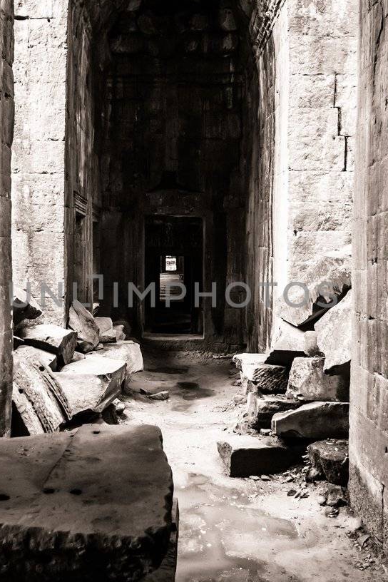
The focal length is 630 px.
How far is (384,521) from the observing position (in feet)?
13.1

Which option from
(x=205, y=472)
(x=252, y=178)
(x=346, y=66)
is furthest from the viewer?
(x=252, y=178)

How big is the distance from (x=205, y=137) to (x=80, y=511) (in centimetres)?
1078

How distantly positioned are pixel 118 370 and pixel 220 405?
5.74 feet

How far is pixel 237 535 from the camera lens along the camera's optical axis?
4.41 metres

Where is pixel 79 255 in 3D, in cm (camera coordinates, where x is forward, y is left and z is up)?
(955, 176, 54)

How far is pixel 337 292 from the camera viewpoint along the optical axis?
642 centimetres

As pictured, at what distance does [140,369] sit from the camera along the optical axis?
9872mm

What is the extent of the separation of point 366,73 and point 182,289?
16.0m

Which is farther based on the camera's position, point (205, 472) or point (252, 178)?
point (252, 178)

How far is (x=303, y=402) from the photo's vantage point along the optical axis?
19.3 feet

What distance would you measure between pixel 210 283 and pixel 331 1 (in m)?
6.31

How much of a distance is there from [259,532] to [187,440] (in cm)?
232

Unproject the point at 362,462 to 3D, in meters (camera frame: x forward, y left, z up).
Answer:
(4.54, -1.20, -1.23)

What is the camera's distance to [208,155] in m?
12.4

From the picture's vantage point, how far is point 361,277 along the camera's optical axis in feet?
15.3

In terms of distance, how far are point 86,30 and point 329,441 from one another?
23.8ft

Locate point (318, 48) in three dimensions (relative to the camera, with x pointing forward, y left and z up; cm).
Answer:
(731, -143, 280)

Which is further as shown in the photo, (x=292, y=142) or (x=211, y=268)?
(x=211, y=268)

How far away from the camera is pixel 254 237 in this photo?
34.7 feet

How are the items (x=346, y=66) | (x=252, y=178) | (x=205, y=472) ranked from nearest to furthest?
1. (x=205, y=472)
2. (x=346, y=66)
3. (x=252, y=178)

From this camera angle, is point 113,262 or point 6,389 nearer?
point 6,389

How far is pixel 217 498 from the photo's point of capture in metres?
5.10
